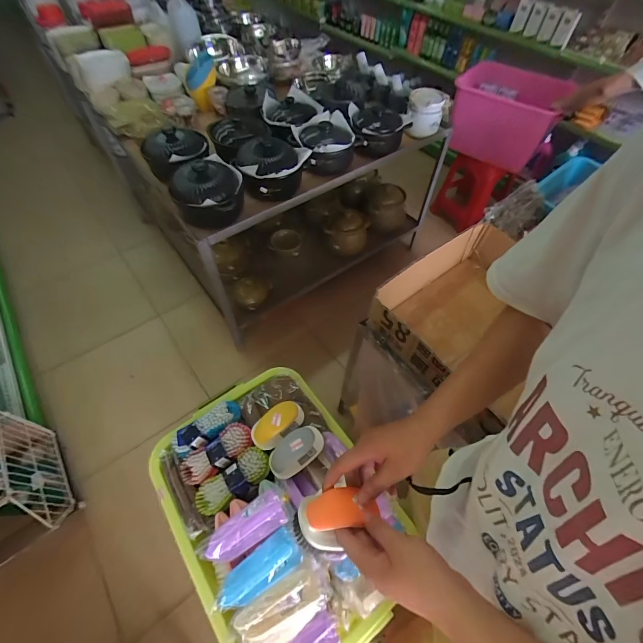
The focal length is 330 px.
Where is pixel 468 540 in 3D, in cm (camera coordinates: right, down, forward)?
(18.7, 27.9, 41.8)

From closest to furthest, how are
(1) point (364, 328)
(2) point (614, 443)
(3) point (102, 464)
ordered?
(2) point (614, 443) < (1) point (364, 328) < (3) point (102, 464)

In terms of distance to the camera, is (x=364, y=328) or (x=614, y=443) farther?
(x=364, y=328)

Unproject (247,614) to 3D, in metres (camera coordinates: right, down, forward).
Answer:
(-0.111, 0.439, 0.492)

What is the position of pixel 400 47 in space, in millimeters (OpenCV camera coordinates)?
(476, -1649, 1975)

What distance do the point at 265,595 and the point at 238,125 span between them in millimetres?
1476

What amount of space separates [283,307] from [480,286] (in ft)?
3.24

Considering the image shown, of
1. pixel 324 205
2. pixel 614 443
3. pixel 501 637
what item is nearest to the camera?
pixel 614 443

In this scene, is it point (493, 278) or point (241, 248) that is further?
point (241, 248)

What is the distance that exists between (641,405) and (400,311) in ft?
2.28

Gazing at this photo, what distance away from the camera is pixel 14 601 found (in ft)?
3.71

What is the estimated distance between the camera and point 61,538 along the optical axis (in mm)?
1216

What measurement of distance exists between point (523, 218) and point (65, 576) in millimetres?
2027

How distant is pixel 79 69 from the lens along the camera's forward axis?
1.72 metres

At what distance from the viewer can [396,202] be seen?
1.71m

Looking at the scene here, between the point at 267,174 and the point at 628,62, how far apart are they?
1754mm

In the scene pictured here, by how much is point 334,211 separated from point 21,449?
1719 millimetres

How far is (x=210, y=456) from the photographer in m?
0.66

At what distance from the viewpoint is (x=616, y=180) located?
25.4 centimetres

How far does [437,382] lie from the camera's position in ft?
2.43

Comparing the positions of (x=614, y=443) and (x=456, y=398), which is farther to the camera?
(x=456, y=398)

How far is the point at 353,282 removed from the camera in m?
1.85

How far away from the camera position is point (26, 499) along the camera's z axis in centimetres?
105.3
